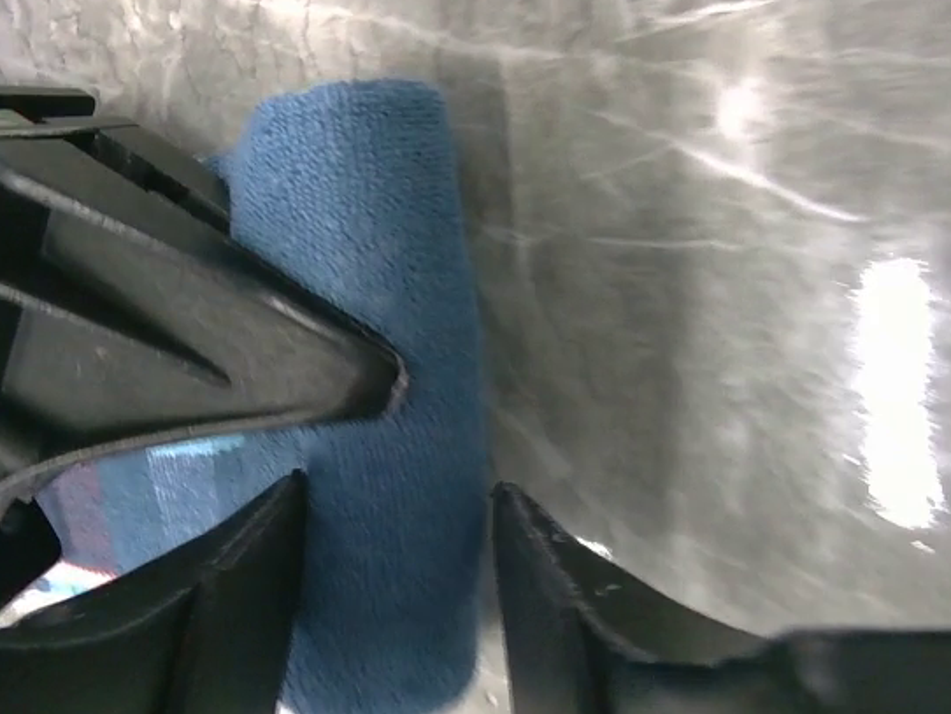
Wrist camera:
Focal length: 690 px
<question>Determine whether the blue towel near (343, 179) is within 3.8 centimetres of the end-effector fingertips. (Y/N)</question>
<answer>N</answer>
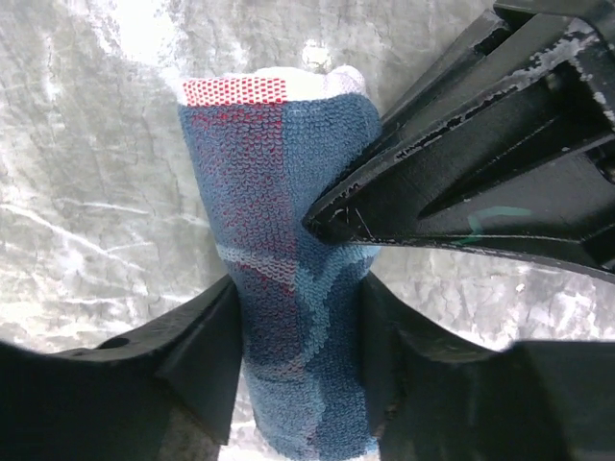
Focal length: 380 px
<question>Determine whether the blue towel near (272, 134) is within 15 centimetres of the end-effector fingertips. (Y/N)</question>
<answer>Y</answer>
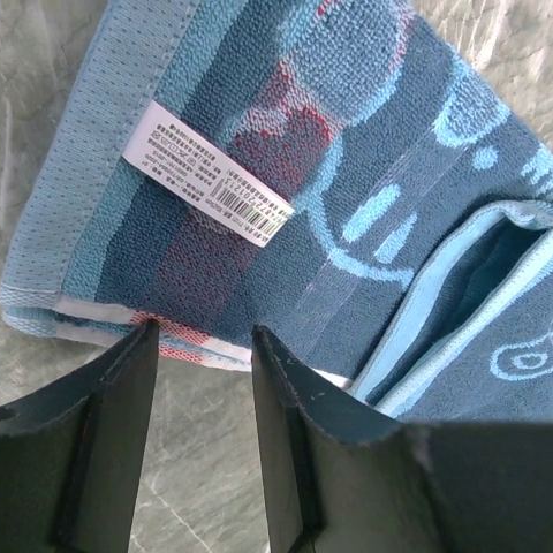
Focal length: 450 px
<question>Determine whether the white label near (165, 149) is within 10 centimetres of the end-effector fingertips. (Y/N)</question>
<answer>Y</answer>
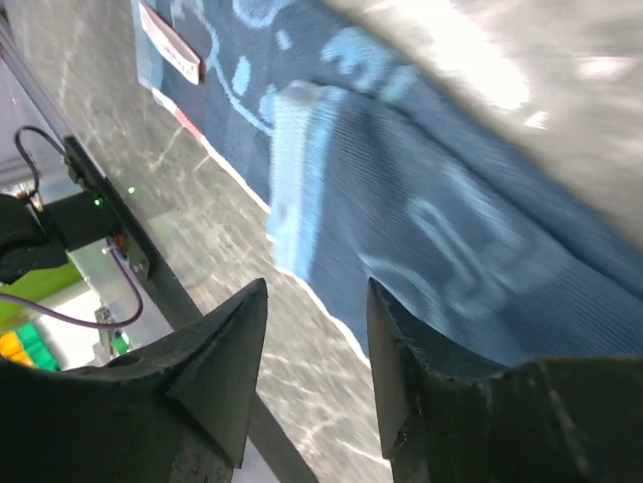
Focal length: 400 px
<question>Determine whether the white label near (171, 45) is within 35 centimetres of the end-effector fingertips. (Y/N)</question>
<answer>Y</answer>
